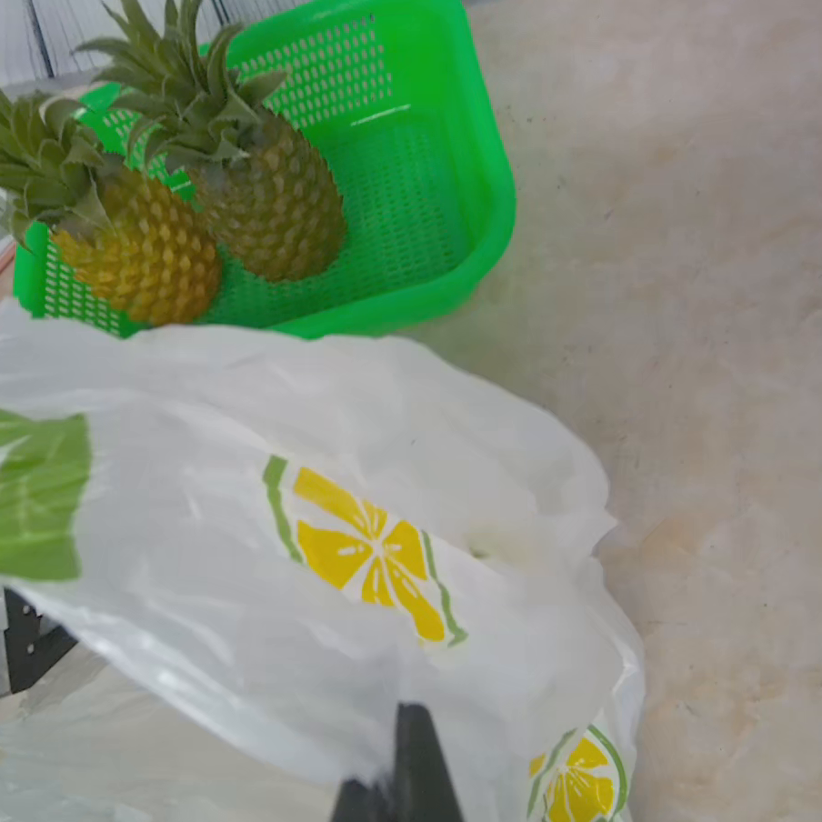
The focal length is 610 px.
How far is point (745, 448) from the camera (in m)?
0.385
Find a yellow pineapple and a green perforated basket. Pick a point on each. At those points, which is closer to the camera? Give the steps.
Yellow pineapple: pixel (207, 125), depth ≈ 36.1 cm
Green perforated basket: pixel (384, 95), depth ≈ 51.4 cm
Comparison: 36.1 < 51.4
Closer: yellow pineapple
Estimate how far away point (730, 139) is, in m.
0.448
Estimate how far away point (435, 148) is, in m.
0.502
